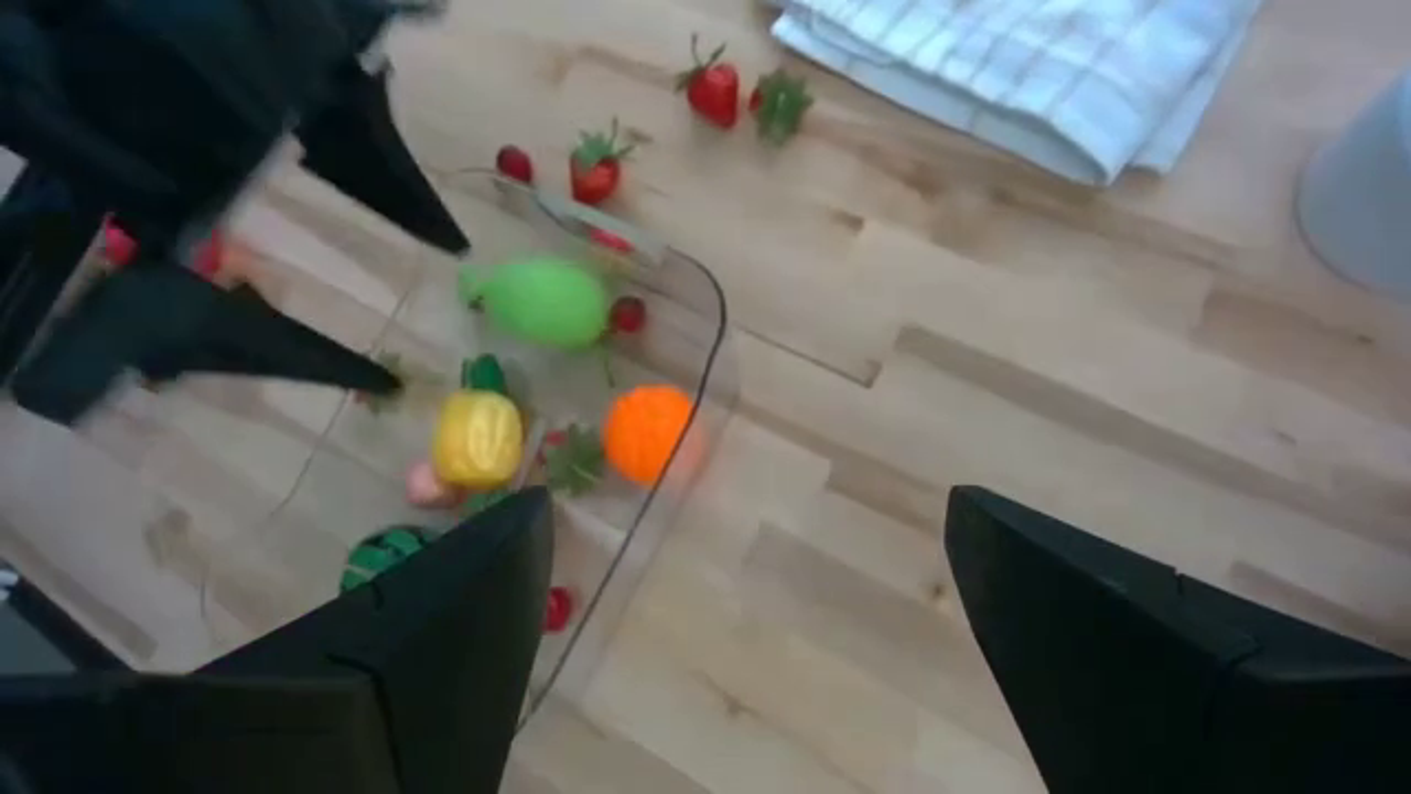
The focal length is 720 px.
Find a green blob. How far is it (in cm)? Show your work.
Location: (541, 294)
Endpoints: (534, 259), (534, 342)
Apparent size = 342 - 259 = 83 px
Real size ≈ 4.3 cm
Depth = focal length × real size / apparent size = 720 × 4.3 / 83 = 37.3 cm
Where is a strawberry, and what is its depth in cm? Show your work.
Location: (708, 80)
Endpoints: (684, 71), (737, 92)
Apparent size = √((737 - 684)² + (92 - 71)²) = 57 px
Real size ≈ 3.4 cm
Depth = focal length × real size / apparent size = 720 × 3.4 / 57 = 42.9 cm
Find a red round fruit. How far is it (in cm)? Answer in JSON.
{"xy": [512, 162], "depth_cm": 44.5}
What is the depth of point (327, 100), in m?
0.258
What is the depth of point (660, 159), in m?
0.439
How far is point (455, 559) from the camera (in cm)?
7.8
